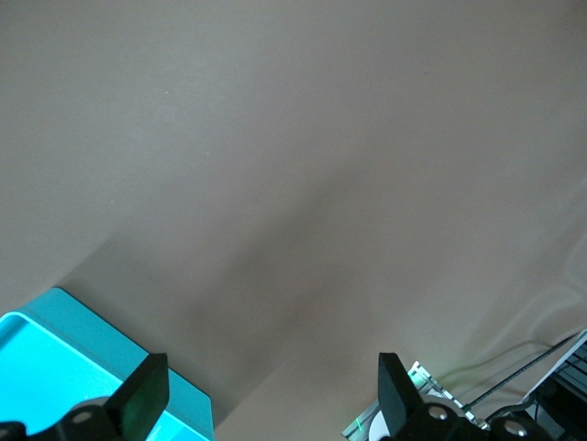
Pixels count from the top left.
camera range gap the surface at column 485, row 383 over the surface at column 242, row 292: 5.7 inches
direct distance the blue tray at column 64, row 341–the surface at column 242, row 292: 9.4 inches
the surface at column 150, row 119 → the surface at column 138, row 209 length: 4.9 inches
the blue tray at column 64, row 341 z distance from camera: 16.5 inches
